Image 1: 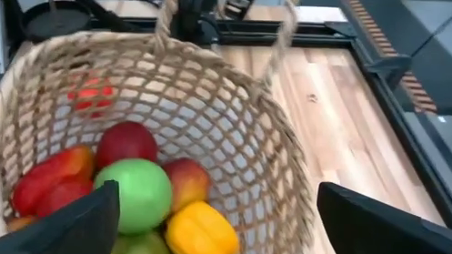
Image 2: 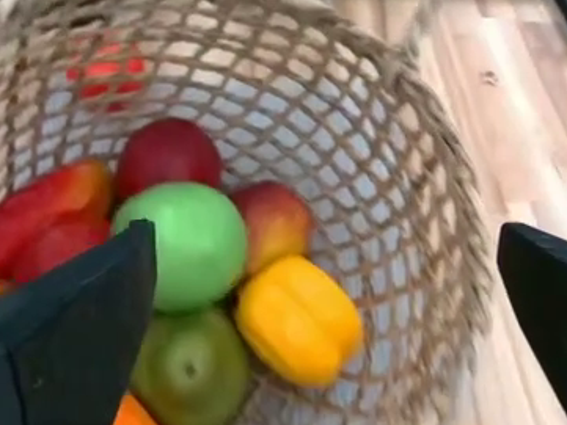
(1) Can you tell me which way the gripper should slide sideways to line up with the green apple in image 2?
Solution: left
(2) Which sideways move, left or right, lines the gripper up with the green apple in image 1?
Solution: left
